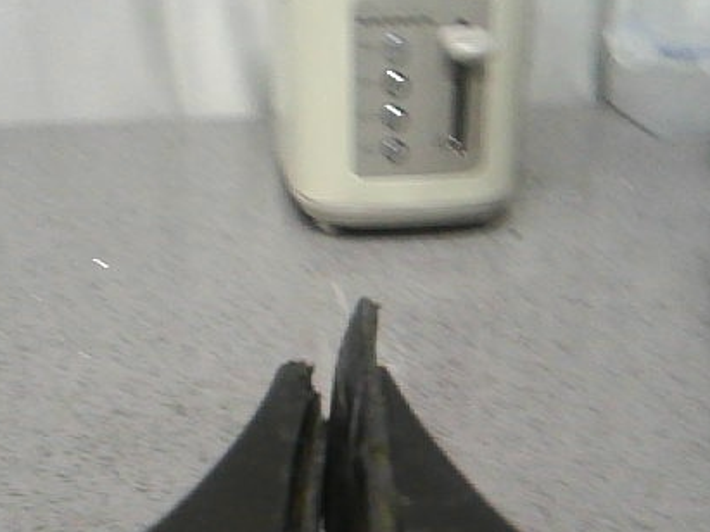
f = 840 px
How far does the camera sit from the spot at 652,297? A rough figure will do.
48 centimeters
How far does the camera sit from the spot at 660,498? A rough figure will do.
34 centimeters
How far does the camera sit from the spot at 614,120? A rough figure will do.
76 centimeters
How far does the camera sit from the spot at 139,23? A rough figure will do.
72 centimeters
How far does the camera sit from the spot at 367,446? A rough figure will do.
10 centimeters
